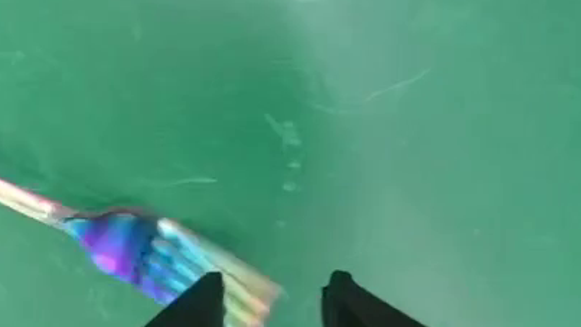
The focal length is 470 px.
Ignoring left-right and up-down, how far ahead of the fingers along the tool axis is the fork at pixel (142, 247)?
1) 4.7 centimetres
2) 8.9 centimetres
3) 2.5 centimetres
1

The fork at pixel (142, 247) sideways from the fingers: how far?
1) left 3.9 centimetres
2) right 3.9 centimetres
1

